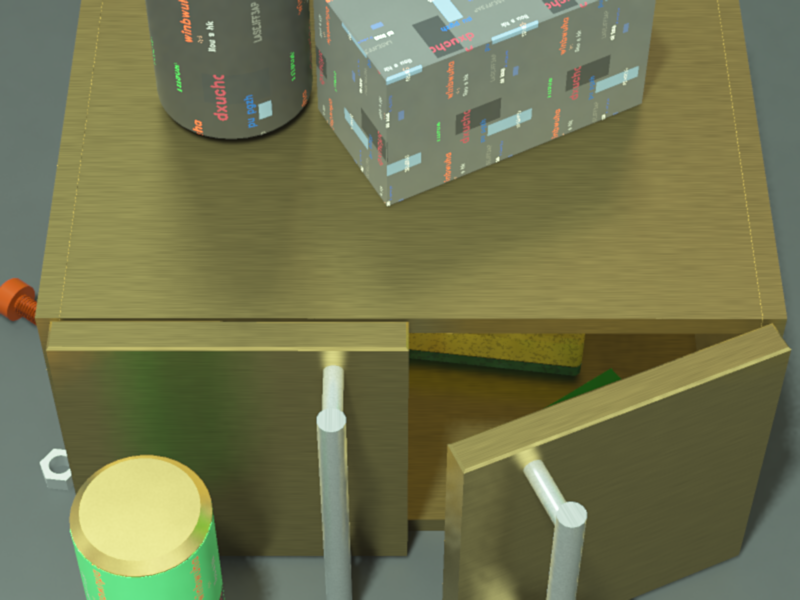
The estimated depth of the spot at pixel column 443, row 219 from the camera is 804 millimetres.
The image puts the nut at column 53, row 463 at a depth of 910 millimetres.
The distance from the camera to the spot at pixel column 483, row 588 comes out to 802 millimetres.
Checking the spot at pixel column 446, row 362 against the spot at pixel column 287, row 217, the farther from the camera turns out to be the spot at pixel column 446, row 362.
Relative to the camera, the spot at pixel column 97, row 411 sits at a depth of 795 millimetres.
The distance from the camera to the spot at pixel column 177, row 222 comes out to 803 millimetres.
Seen from the camera, the spot at pixel column 127, row 451 lies at a depth of 817 millimetres.
Taking depth into account, the spot at pixel column 127, row 451 and the nut at column 53, row 463 are 104 millimetres apart.
